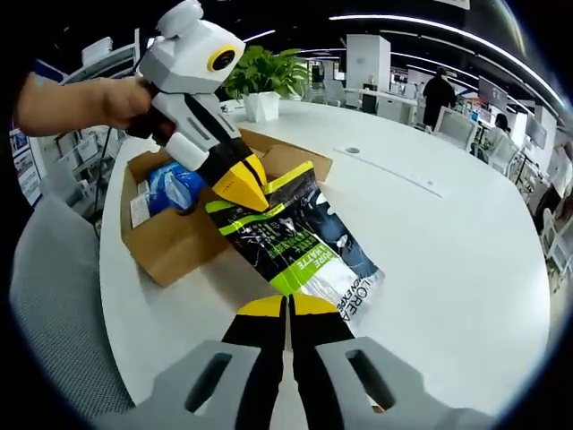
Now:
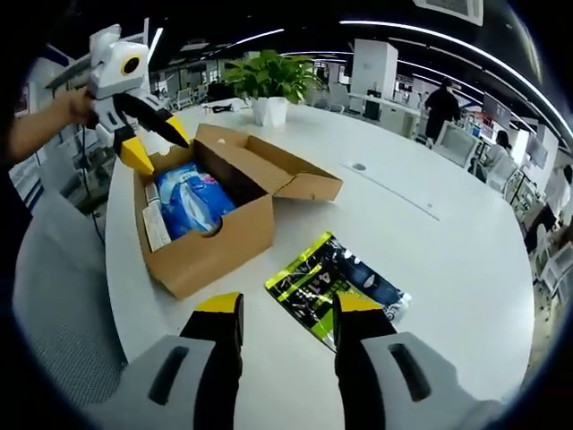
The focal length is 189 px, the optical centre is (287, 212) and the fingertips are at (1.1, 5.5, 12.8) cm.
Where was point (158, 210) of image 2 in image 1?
[145, 200]
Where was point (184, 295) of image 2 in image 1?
[169, 281]
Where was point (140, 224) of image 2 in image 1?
[124, 211]
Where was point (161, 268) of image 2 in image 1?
[140, 250]
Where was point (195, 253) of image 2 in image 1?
[174, 233]
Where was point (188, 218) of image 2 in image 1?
[170, 202]
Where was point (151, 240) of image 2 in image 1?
[134, 224]
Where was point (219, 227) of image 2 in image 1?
[194, 204]
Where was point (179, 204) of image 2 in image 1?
[163, 192]
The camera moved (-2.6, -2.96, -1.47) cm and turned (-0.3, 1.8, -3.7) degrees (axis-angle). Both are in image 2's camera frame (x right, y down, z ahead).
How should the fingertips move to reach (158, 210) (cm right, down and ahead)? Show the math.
Match in image 1: (145, 200)
Lens distortion: too large to triangulate
Estimated depth: about 22.4 cm
Right of the camera: about -18.4 cm
Down from the camera: about -0.3 cm
Offset = (right, down, depth) - fingertips = (-18.4, -0.3, 22.4) - (1.1, 5.5, 12.8) = (-19.5, -5.8, 9.6) cm
Would the fingertips close on that exact spot? no
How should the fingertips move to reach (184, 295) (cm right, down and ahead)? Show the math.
Match in image 1: (169, 281)
Lens distortion: too large to triangulate
Estimated depth: about 19.3 cm
Right of the camera: about -12.8 cm
Down from the camera: about 10.3 cm
Offset = (right, down, depth) - fingertips = (-12.8, 10.3, 19.3) - (1.1, 5.5, 12.8) = (-13.9, 4.8, 6.5) cm
Would the fingertips close on that exact spot? no
